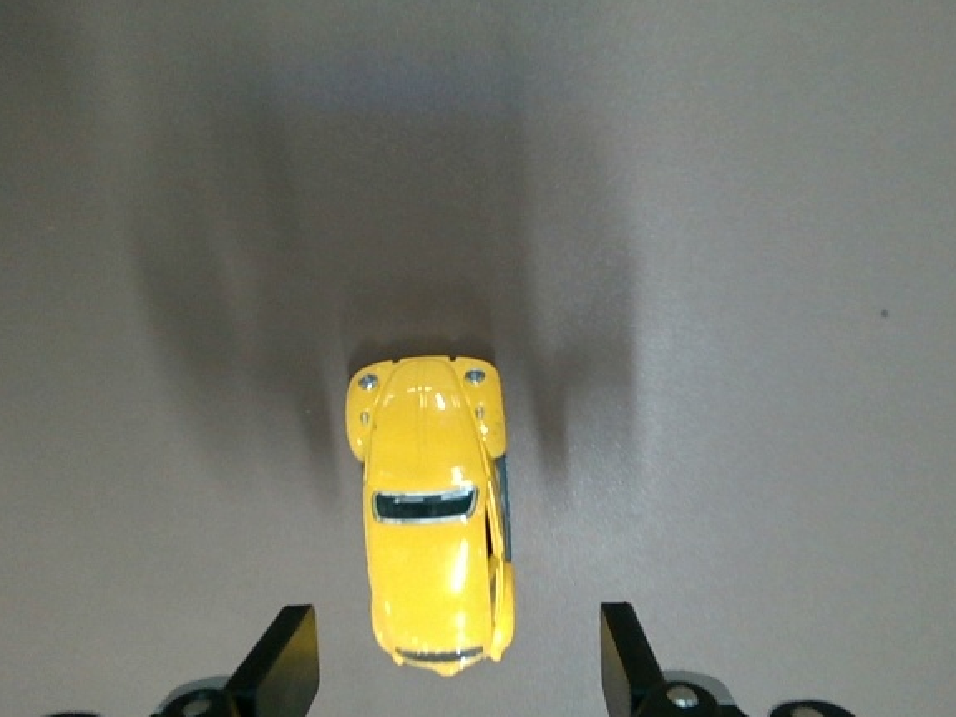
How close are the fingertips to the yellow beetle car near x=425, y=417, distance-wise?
5.4 cm
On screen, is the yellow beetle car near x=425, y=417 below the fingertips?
no
